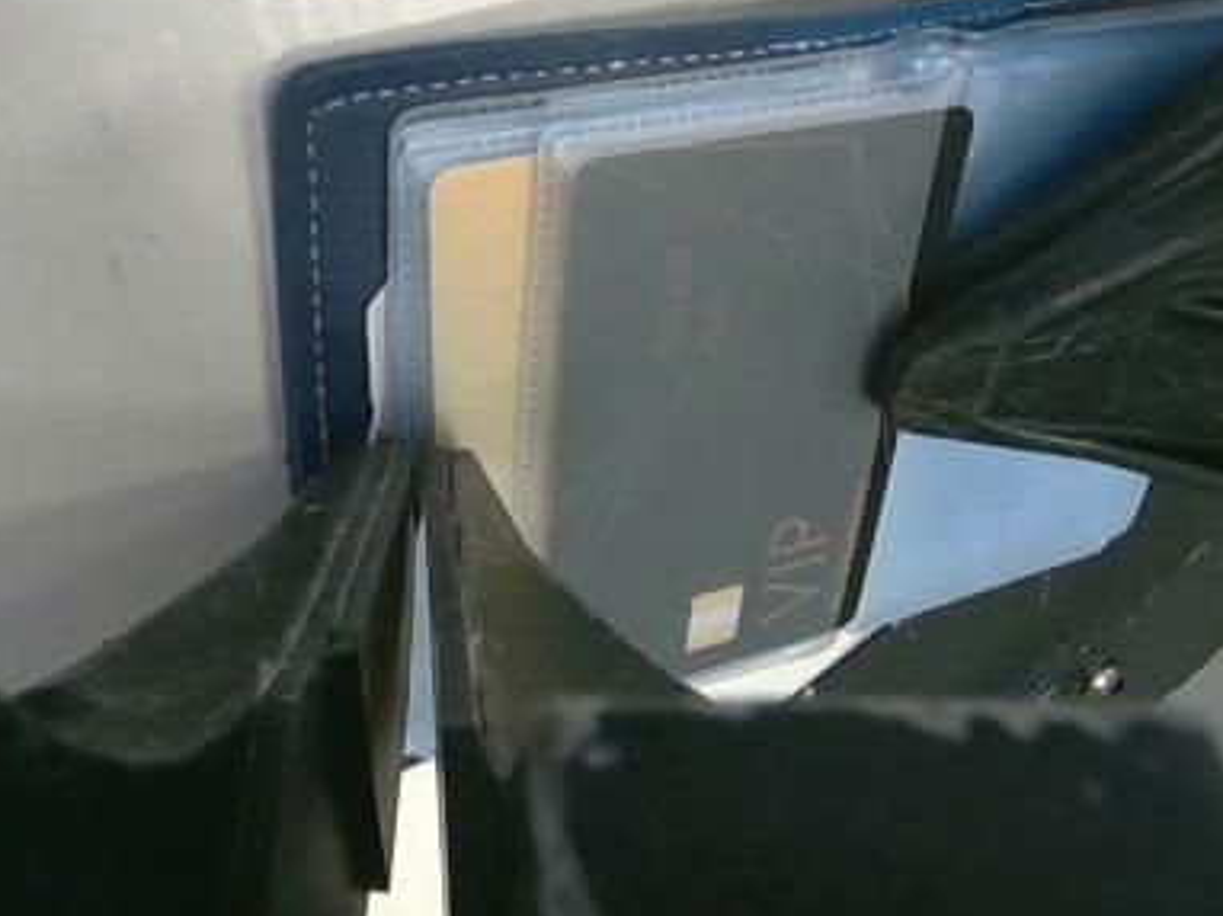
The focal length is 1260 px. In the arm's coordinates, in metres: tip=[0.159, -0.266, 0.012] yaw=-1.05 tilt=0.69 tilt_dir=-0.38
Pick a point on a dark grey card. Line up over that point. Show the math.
Dark grey card: pixel (737, 270)
Spot straight below the gripper: (385, 434)
Offset right in the picture ≈ 0.043 m
Offset up in the picture ≈ 0.017 m
Picture right, in the arm's axes = (cos(yaw), sin(yaw)) = (cos(-1.05), sin(-1.05)) = (0.498, -0.867)
Picture up, in the arm's axes = (-sin(yaw), cos(yaw)) = (0.867, 0.498)
Move = offset right × picture right + offset up × picture up = 0.043 × (0.498, -0.867) + 0.017 × (0.867, 0.498) = (0.036, -0.029) m
Goal = tip + move = (0.159, -0.266) + (0.036, -0.029) = (0.195, -0.295) m
Distance to move = √(0.036² + (-0.029)²) = 0.046 m
Lined up before the move (within 0.02 m)? 0.046 ≥ 0.02, so no
